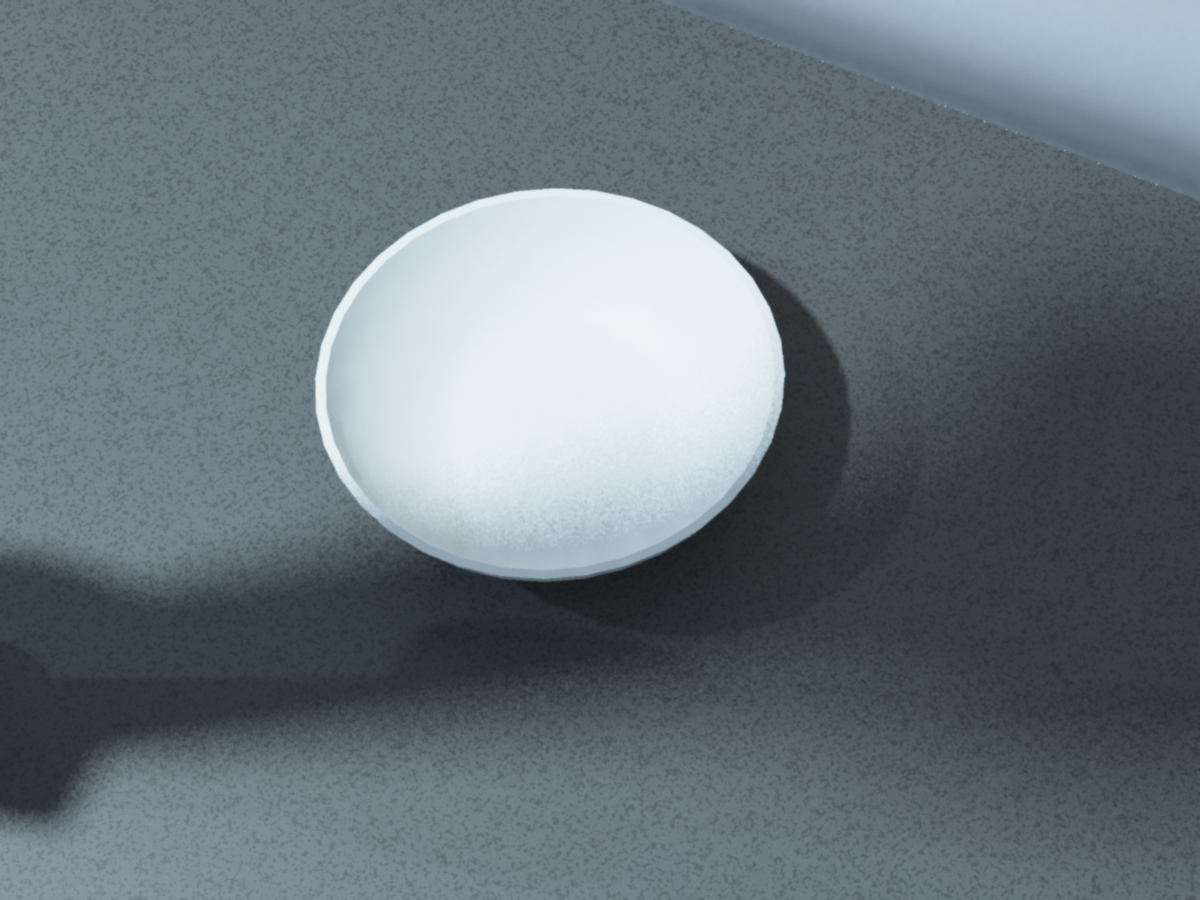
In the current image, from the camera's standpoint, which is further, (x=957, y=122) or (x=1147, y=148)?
(x=957, y=122)

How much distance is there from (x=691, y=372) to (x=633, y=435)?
28mm

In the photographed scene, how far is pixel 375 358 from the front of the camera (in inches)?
41.08

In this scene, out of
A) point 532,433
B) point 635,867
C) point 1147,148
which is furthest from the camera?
point 532,433

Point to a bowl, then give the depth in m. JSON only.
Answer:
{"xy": [549, 384], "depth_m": 1.054}

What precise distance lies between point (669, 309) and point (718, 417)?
4.3 cm

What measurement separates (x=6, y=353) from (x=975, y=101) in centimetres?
58.5

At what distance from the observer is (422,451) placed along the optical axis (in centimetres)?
104.0

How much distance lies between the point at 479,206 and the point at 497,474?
88 mm

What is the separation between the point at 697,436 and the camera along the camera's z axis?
1.036 metres

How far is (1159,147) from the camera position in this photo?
1.788ft

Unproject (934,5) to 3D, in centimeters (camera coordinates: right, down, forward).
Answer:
(5.5, -7.3, 53.8)

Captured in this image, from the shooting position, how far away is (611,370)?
105.6 centimetres

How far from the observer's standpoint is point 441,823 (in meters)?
0.975

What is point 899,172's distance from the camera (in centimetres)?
109.8

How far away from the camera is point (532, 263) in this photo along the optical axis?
1064mm

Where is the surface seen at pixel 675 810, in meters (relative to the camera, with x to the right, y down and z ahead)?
(0.022, 0.107, 0.974)

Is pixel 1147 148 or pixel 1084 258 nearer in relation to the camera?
pixel 1147 148
